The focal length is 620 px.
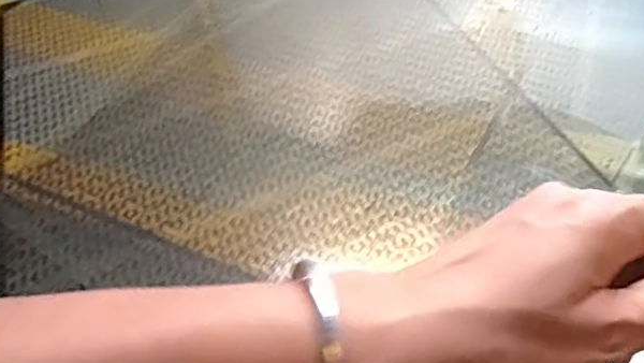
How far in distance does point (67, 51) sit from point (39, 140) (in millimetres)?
113

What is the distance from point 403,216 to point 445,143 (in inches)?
2.61

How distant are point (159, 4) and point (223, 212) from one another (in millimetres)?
267

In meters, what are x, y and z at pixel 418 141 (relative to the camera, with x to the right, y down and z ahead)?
(0.065, -0.027, 0.418)

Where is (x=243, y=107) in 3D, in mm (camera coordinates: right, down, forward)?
(-54, -54, 470)

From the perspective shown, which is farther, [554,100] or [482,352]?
[554,100]

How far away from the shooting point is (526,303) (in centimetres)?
18.5

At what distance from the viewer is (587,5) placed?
1.619 feet

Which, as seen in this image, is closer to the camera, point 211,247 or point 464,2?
point 211,247

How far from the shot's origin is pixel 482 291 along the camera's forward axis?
19.4 centimetres

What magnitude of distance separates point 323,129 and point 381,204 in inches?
3.22

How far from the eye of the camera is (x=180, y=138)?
0.458 meters

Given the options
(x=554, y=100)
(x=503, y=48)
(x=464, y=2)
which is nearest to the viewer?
(x=554, y=100)

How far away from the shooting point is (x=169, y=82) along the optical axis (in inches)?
19.83

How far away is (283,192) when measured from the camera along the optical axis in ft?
1.334

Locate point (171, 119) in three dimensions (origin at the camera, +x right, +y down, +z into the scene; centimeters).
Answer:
(-10.3, -4.6, 47.4)

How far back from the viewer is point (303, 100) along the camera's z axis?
0.465 meters

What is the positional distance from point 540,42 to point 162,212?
29.9cm

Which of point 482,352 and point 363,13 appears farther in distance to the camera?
point 363,13

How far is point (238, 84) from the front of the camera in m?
0.488

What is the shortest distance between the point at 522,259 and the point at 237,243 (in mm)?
221

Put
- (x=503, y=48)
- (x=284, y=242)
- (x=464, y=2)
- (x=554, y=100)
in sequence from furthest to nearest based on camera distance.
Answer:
(x=464, y=2) → (x=503, y=48) → (x=554, y=100) → (x=284, y=242)

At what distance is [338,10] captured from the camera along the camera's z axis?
1.775 ft
